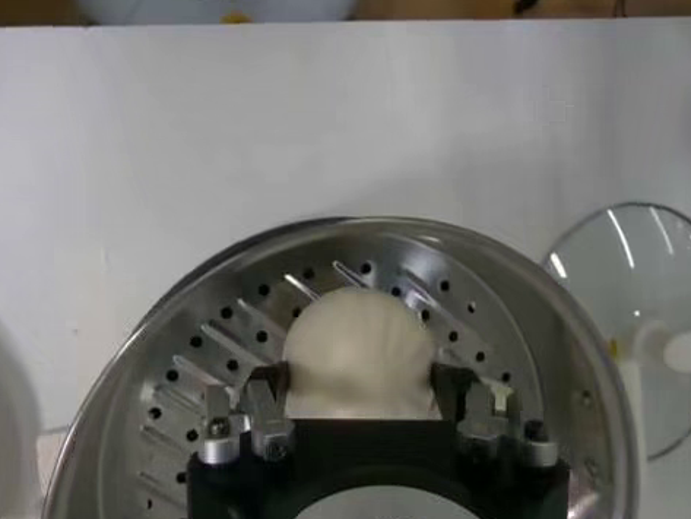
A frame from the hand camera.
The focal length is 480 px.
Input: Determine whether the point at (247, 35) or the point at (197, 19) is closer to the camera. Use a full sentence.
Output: Between the point at (197, 19) and the point at (247, 35), the nearer to the camera turns out to be the point at (247, 35).
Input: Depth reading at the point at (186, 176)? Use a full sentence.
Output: The point at (186, 176) lies at roughly 404 mm from the camera.
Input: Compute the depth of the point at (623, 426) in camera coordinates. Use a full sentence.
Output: Along the camera's viewing axis, the point at (623, 426) is 266 mm out.
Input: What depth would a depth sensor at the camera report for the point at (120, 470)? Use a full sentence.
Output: Measured from the camera, the point at (120, 470) is 255 mm away.
